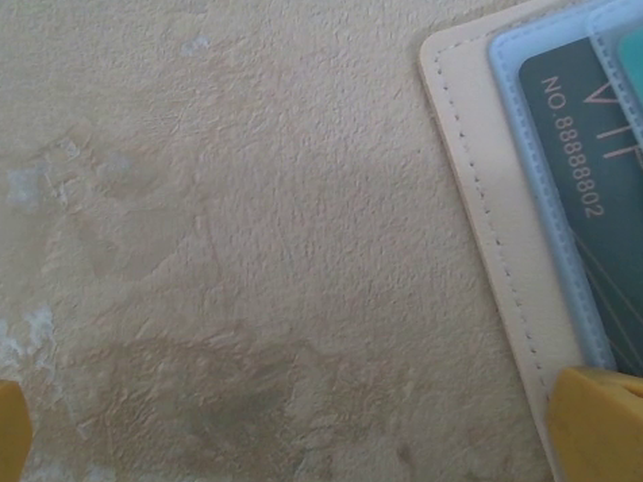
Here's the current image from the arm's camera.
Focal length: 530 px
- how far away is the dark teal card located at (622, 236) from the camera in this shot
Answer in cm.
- The dark teal card located at (622, 236) sits about 9.7 cm away.
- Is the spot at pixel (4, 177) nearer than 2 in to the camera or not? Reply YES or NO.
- NO.
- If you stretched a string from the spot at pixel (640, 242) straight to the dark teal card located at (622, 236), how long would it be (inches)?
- My estimate is 0.1 in.
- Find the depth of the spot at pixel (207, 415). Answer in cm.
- It's about 10.3 cm away.
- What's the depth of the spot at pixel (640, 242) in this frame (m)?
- Roughly 0.096 m.
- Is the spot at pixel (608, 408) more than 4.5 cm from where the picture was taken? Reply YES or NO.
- YES.
